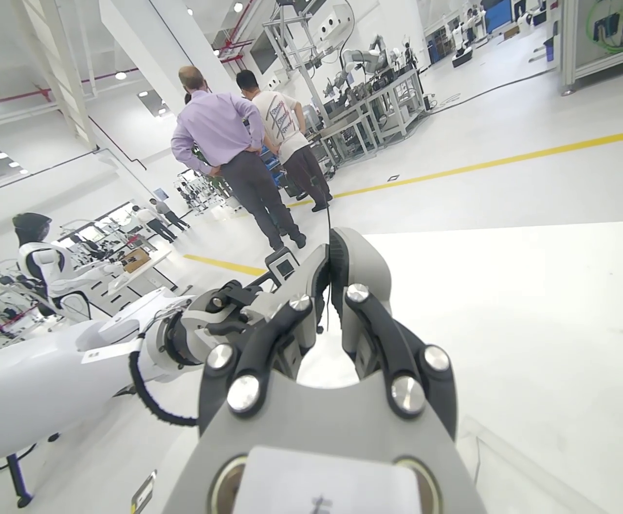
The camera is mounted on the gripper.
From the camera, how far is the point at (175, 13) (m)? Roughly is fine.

3.98

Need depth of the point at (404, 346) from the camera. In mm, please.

69

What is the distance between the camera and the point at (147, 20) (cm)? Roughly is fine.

372

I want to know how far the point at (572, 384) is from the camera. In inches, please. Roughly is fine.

8

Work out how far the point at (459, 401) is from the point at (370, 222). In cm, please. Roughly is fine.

192

